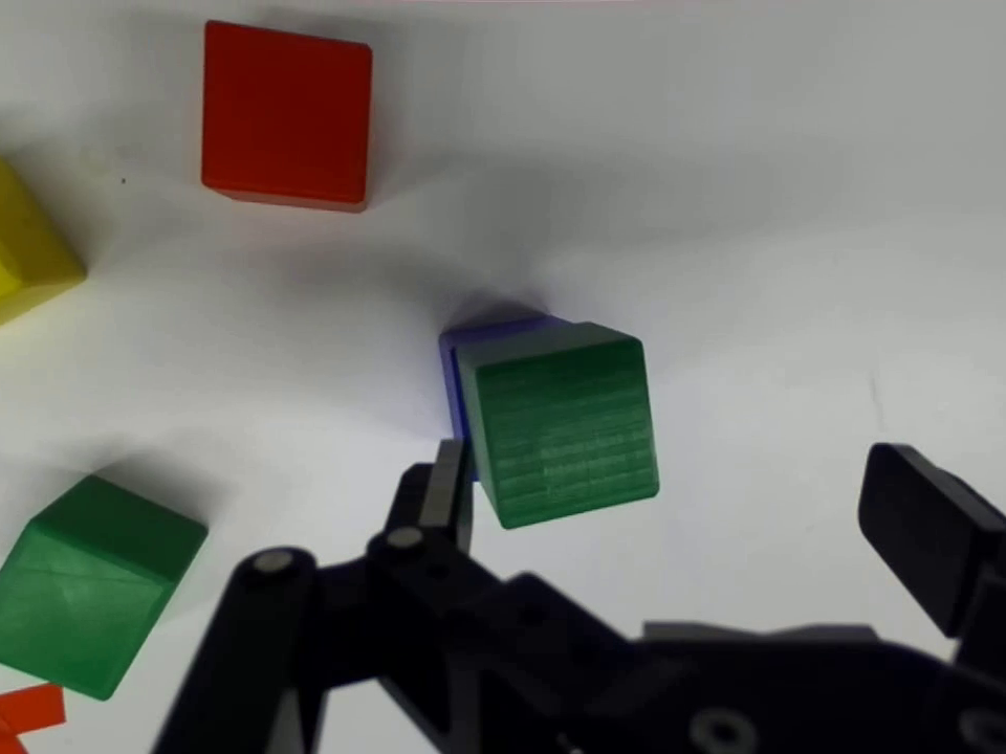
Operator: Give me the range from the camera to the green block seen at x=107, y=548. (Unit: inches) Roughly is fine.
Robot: 9
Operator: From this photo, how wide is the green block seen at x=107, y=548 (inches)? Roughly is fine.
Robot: 2
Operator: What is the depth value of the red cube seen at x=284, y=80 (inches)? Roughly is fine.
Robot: 9
